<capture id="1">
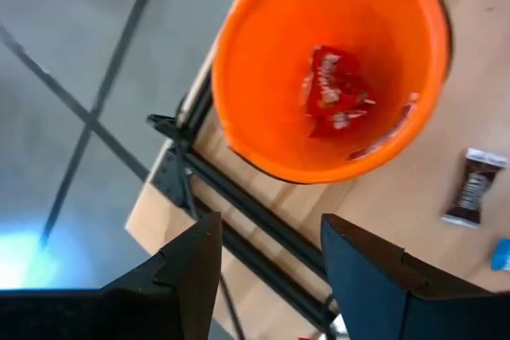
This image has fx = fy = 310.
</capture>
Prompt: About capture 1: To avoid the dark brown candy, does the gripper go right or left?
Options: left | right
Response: left

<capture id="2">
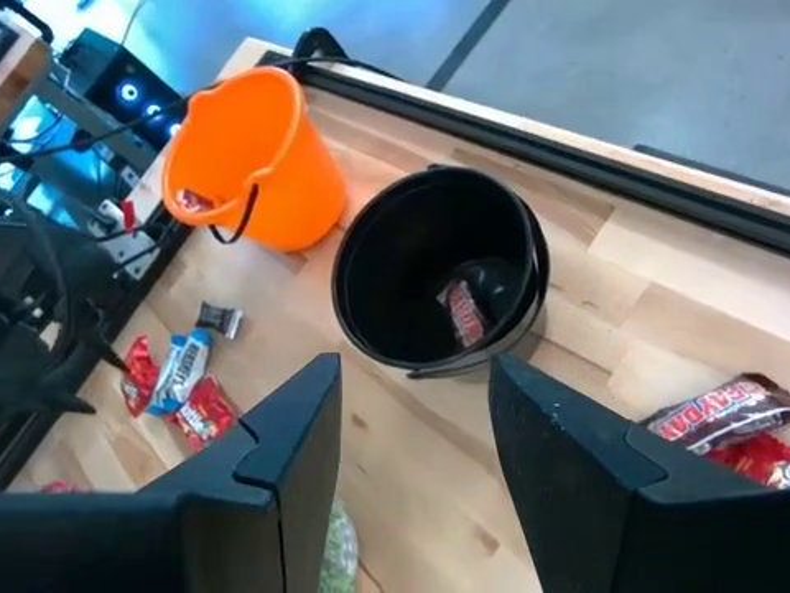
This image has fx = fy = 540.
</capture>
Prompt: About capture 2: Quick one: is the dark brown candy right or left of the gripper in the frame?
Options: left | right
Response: right

